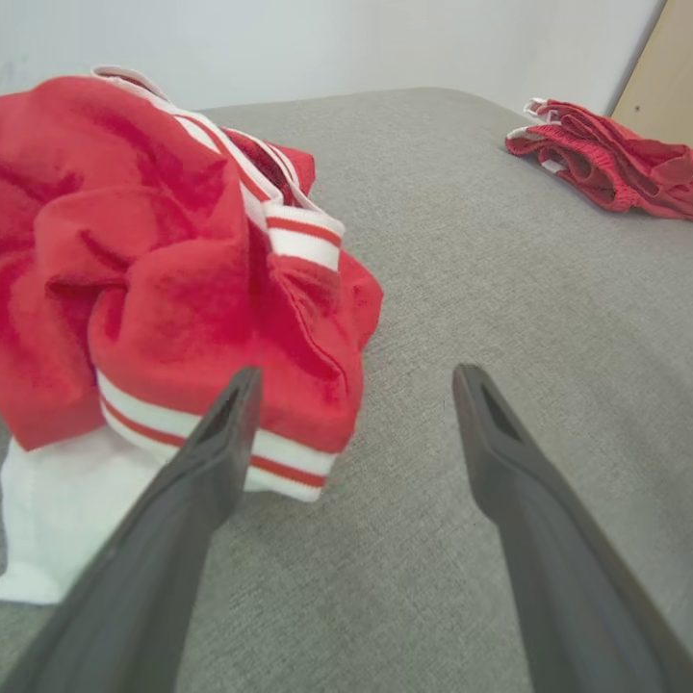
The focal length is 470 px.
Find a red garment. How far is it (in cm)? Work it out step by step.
Position in the image: (632, 171)
Edge pixels: (606, 208), (632, 132)
Span in pixels = sqrt((632 - 606)**2 + (208 - 132)**2) = 80 px
Real span ~ 6.0 cm
Depth = focal length * real span / span in pixels = 470 * 6.0 / 80 = 35.2 cm
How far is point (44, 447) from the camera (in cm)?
13.2
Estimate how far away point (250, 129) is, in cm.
36.4
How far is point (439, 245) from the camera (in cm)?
28.6
